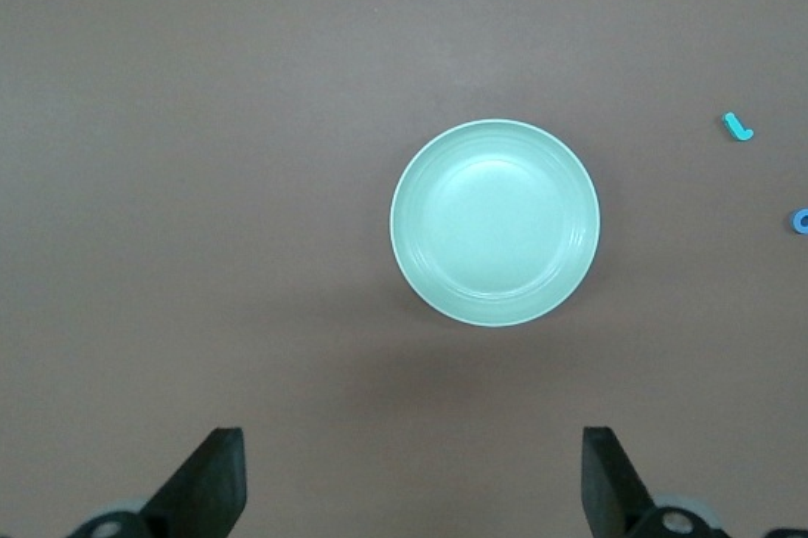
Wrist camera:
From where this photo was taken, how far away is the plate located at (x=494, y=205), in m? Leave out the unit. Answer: 0.558
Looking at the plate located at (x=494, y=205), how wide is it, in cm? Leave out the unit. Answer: 19.6
